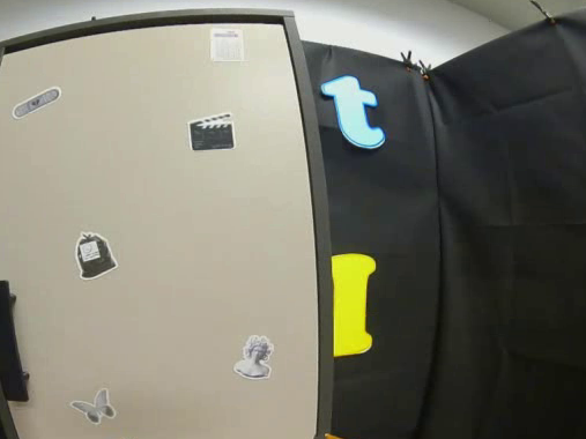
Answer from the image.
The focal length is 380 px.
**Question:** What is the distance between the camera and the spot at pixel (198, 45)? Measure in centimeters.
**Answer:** about 34.8 cm

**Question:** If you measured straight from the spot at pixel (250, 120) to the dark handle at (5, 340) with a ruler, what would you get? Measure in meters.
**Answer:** about 0.339 m

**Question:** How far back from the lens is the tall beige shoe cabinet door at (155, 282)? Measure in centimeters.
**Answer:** about 30.8 cm

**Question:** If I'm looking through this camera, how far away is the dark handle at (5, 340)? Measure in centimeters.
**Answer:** about 26.8 cm

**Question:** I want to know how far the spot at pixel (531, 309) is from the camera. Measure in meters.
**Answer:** about 0.773 m

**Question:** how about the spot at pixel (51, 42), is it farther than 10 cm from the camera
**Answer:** yes

